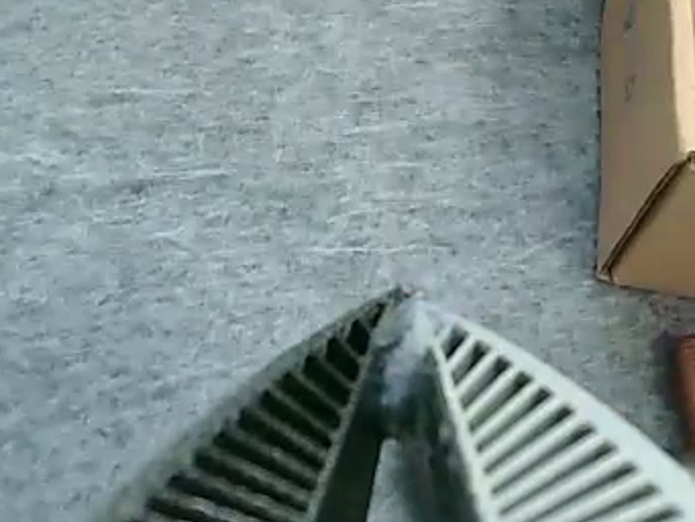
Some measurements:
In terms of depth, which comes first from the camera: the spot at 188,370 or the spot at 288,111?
That's the spot at 188,370.
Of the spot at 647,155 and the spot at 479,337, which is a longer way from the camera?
The spot at 647,155 is more distant.
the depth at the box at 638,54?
197 mm from the camera.
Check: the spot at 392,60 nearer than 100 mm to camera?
Nope.
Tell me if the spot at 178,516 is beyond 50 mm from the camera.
Yep.
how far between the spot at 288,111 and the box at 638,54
Around 84 mm, point to point.
